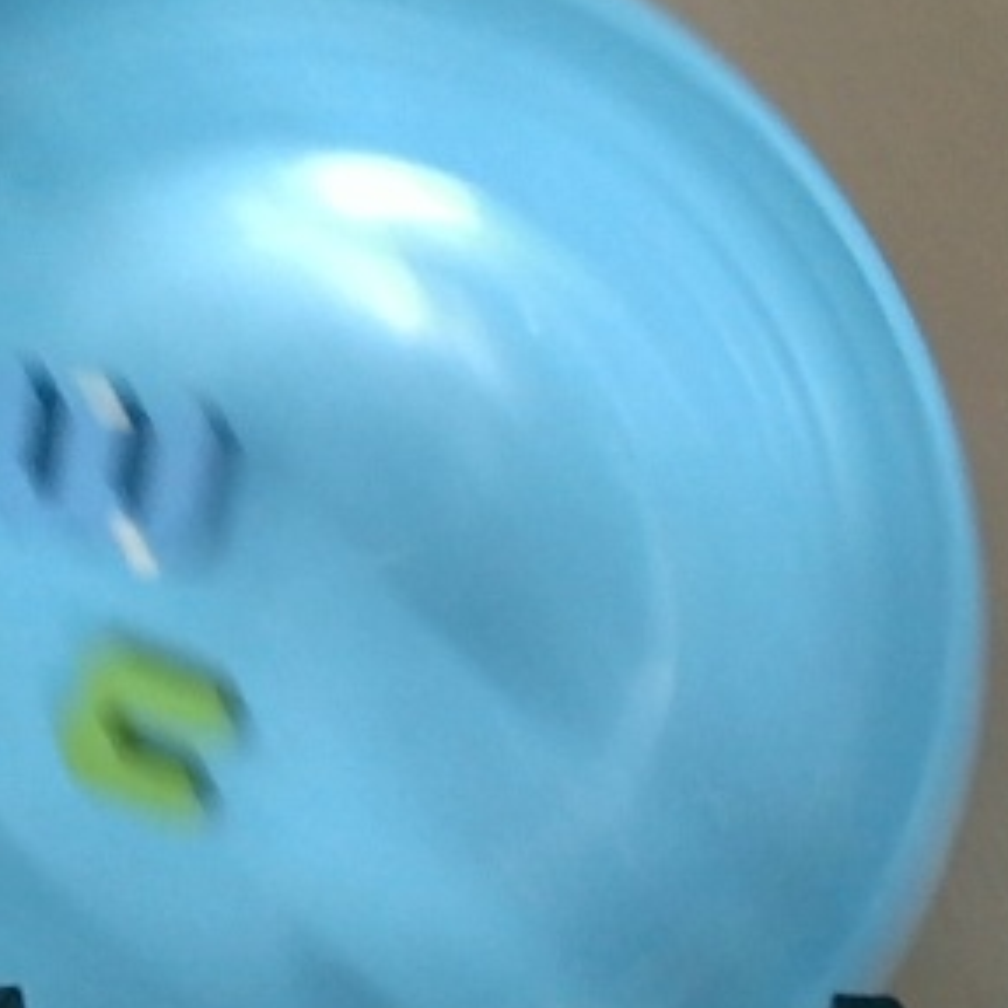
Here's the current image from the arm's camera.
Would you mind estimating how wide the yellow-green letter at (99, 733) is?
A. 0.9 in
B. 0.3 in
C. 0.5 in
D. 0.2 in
A.

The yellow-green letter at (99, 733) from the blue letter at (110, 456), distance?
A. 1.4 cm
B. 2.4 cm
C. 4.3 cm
C.

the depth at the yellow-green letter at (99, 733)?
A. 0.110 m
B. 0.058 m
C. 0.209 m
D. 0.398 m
C.

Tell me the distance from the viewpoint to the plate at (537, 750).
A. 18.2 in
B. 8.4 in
B.

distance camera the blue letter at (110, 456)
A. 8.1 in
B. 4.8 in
A.

